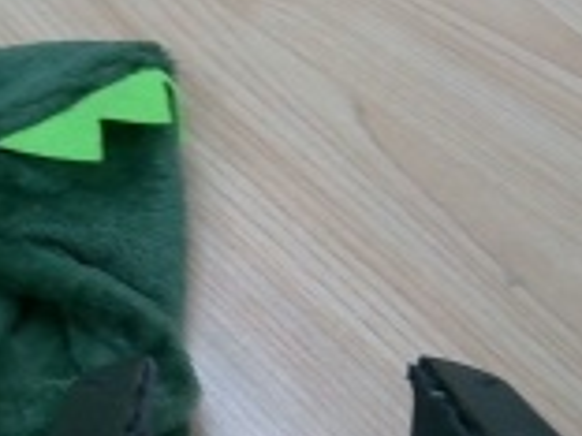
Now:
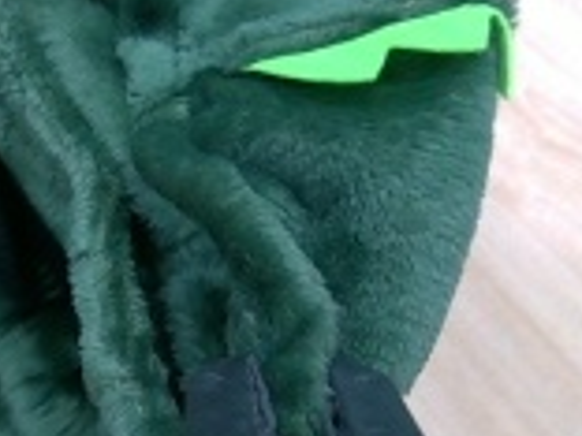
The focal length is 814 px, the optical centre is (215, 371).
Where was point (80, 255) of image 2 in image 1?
moved
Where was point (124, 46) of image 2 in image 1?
moved
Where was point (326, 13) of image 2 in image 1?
moved
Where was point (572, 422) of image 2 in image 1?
[324, 264]
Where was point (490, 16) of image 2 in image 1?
moved
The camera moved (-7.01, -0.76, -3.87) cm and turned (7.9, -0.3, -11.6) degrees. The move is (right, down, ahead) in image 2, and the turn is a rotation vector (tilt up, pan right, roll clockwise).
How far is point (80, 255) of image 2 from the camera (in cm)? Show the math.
Same point in image 1: it moved, so can't triangulate
Depth by eye ≈ 12.2 cm
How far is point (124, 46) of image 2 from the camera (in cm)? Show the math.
Same point in image 1: it moved, so can't triangulate
Depth by eye ≈ 13.7 cm
